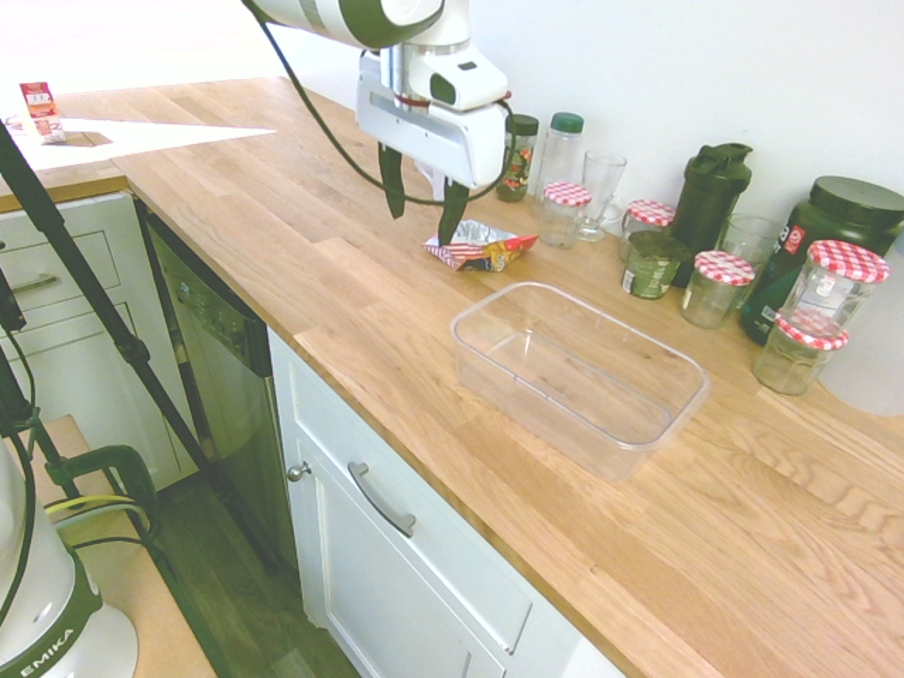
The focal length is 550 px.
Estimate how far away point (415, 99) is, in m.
0.547
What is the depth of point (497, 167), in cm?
55.7
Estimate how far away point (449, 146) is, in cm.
55.6
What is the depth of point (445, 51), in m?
0.507
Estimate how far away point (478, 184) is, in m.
0.553
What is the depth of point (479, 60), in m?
0.536
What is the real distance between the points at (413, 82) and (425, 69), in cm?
1.9
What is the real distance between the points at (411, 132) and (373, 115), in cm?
6.3
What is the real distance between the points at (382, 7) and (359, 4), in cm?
1.7
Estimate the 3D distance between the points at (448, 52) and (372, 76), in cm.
11.7
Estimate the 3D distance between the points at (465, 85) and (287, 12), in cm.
16.0
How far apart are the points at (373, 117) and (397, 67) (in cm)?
10.6
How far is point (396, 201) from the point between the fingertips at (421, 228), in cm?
4.6
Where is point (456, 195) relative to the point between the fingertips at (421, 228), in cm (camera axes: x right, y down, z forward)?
4.3, -1.9, -8.2
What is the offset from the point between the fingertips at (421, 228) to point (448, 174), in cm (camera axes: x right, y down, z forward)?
3.4, -3.5, -10.3
